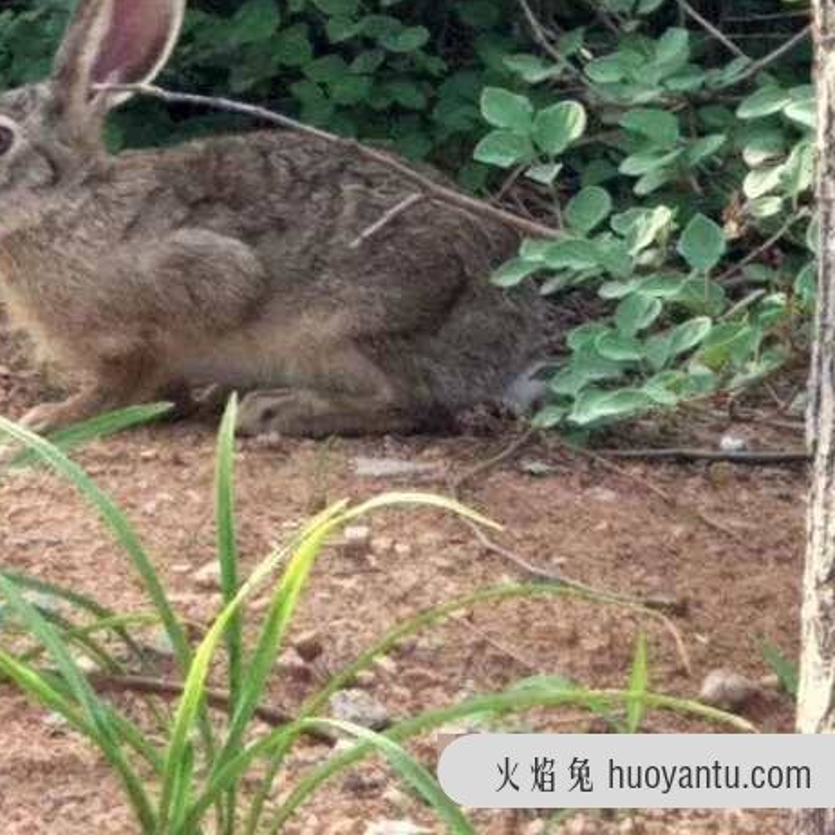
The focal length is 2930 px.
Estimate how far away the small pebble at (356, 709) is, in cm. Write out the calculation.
Edge pixels: (329, 700), (390, 719)
True size: about 7.9 cm
Size in the image = sqrt((390 - 329)^2 + (719 - 700)^2) = 64 px
Distance = focal length * true size / size in the image = 2930 * 7.9 / 64 = 361.7 cm
